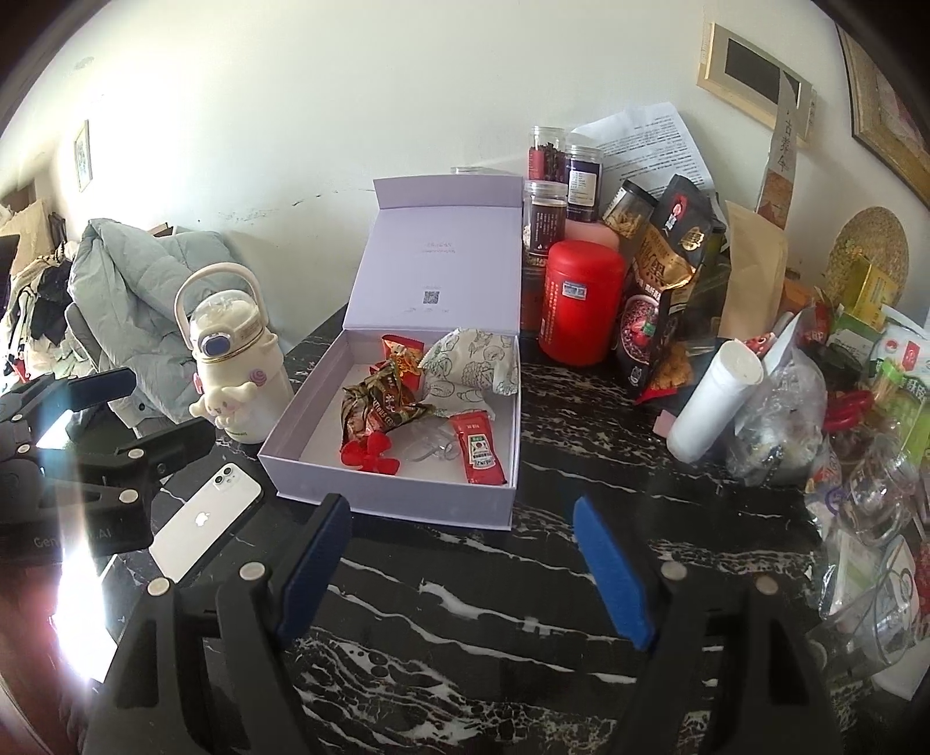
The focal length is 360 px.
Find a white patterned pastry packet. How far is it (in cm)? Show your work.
Position in the image: (469, 358)
Edge pixels: (428, 350), (517, 368)
Apparent span = √((517 - 428)² + (368 - 350)²) = 91 px
Physical span ≈ 9.4 cm
Distance = focal length · physical span / apparent span = 360 · 9.4 / 91 = 37.2 cm
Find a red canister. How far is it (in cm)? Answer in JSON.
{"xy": [582, 271], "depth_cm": 38.2}
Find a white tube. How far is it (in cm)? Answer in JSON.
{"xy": [734, 370], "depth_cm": 24.8}
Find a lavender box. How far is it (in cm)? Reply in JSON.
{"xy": [440, 261], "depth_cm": 45.6}
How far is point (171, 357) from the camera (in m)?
0.620
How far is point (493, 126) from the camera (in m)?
0.477
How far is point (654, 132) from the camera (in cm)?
37.7
